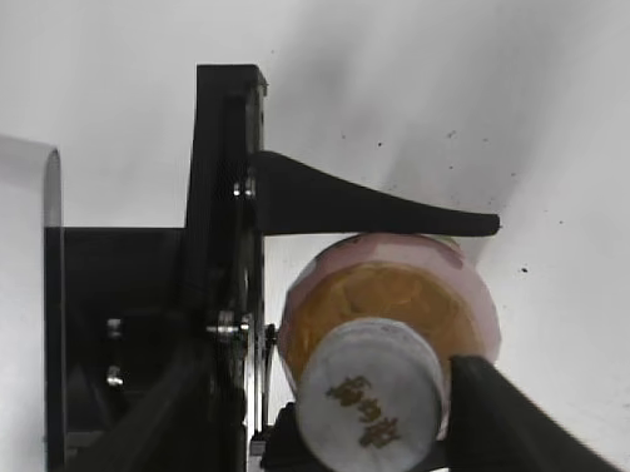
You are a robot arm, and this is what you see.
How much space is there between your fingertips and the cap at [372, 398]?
1.0 centimetres
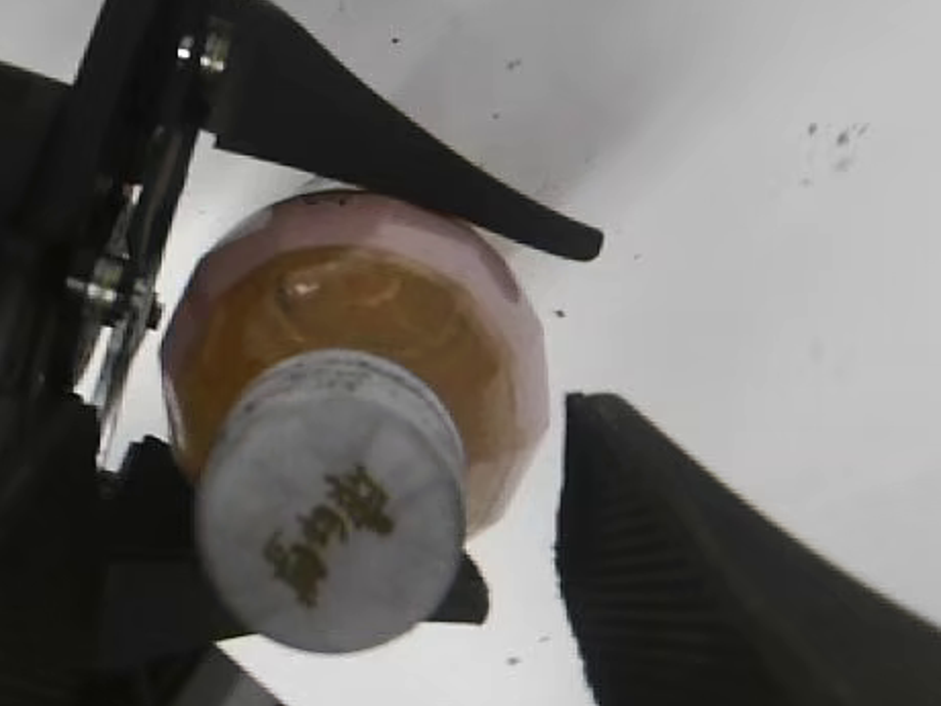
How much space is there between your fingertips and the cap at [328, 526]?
1.9 centimetres
